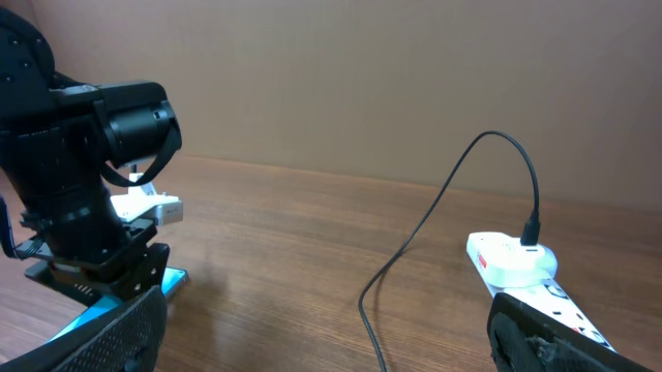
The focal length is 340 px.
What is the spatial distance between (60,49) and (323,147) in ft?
2.37

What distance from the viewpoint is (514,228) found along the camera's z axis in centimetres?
47.2

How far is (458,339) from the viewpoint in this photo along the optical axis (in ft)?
1.00

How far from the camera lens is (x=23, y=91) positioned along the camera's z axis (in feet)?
0.70

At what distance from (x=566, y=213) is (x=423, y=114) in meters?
0.27

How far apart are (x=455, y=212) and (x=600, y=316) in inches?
8.83

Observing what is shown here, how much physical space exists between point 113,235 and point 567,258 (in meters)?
0.49

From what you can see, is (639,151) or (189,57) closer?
(639,151)

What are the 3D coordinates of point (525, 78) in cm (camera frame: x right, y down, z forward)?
(29.3, -15.9, 49.2)

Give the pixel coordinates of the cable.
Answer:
[401,250]

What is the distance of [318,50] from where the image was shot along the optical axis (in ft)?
1.93

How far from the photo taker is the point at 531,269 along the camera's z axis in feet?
1.04

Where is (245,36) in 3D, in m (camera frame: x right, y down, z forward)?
(-0.154, -0.279, 0.628)

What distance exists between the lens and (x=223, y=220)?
51.9 centimetres

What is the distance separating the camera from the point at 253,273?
40.1 centimetres

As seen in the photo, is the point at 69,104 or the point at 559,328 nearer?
the point at 559,328

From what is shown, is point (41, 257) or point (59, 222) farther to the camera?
point (41, 257)

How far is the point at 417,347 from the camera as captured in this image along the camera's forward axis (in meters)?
0.30
